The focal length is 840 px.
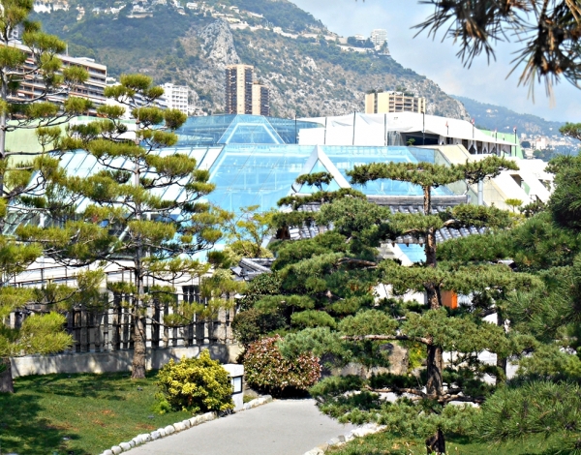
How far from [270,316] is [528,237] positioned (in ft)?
26.4

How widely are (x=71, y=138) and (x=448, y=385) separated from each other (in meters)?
6.54

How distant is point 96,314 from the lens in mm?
14664

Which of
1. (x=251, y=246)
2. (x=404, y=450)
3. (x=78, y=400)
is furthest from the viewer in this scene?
(x=251, y=246)

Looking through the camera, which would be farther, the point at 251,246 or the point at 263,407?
the point at 251,246

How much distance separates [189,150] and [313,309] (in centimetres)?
1941

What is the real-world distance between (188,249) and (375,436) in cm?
556

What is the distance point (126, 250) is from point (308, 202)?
248 inches

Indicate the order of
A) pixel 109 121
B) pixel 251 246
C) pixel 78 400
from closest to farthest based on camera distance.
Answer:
pixel 78 400
pixel 109 121
pixel 251 246

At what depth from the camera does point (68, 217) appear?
12562 mm

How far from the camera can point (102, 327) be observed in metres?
14.8

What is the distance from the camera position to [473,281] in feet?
27.3

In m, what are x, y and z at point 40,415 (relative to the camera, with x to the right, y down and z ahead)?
(-3.19, 2.40, 10.73)

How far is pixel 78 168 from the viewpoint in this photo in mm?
33281

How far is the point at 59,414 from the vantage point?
10.9m

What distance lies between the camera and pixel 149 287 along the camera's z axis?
15.1m

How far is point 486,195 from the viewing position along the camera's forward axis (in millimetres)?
40750

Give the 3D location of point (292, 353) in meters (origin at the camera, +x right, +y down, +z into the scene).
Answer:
(0.02, 1.25, 8.31)

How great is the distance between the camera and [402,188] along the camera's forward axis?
31000 millimetres

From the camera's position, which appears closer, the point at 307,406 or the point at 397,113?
the point at 307,406

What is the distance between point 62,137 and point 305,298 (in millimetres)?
4983

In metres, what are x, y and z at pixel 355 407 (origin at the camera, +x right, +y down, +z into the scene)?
(0.67, 1.84, 8.65)

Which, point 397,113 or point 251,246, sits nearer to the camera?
point 251,246
